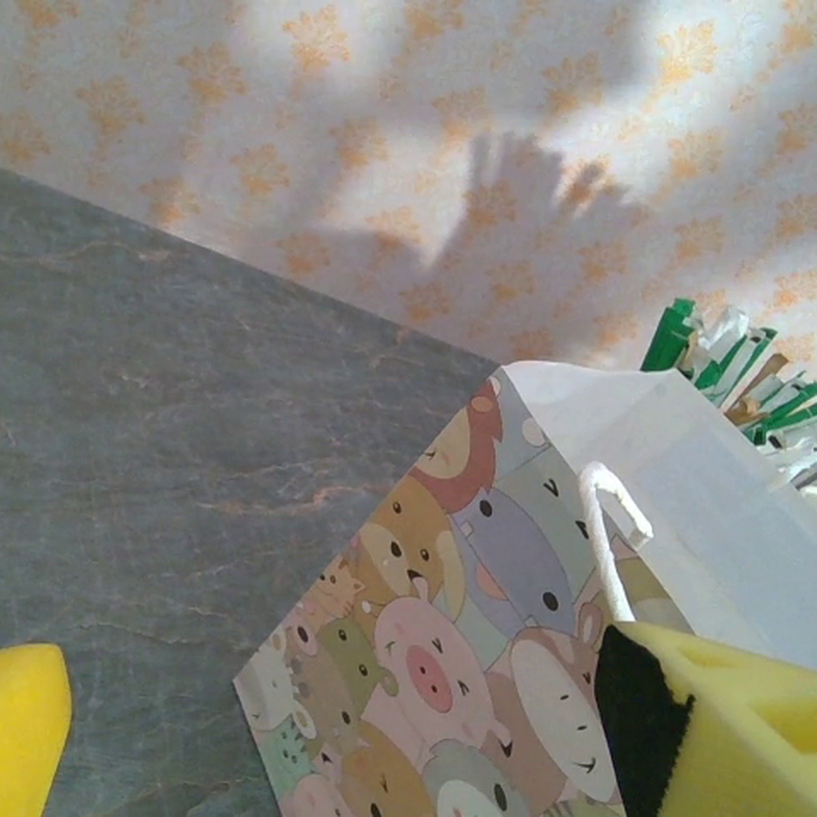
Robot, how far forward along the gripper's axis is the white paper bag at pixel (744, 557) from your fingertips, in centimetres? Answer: 14.9 centimetres.
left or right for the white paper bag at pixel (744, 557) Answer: Right.
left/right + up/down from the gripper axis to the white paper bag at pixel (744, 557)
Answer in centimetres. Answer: Right: 16.8 centimetres, down: 9.9 centimetres.
